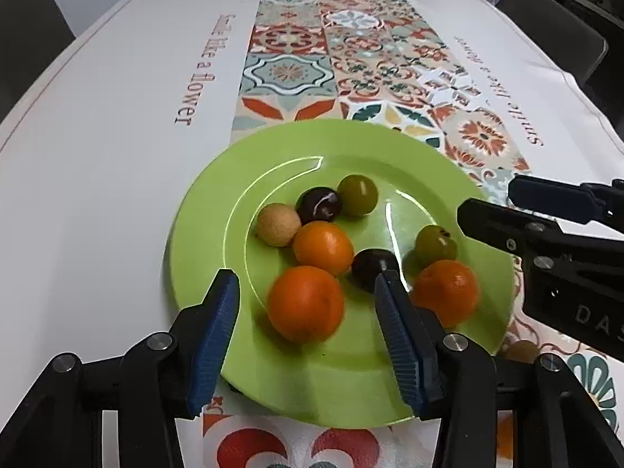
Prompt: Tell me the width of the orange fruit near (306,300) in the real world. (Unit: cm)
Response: That'd be about 3.7 cm.

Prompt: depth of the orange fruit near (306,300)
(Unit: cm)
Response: About 15.3 cm from the camera.

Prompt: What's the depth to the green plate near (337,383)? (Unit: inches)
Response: Around 5.9 in.

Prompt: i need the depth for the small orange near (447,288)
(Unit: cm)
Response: 16.1 cm.

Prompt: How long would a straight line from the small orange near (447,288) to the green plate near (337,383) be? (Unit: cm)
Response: Looks like 7.4 cm.

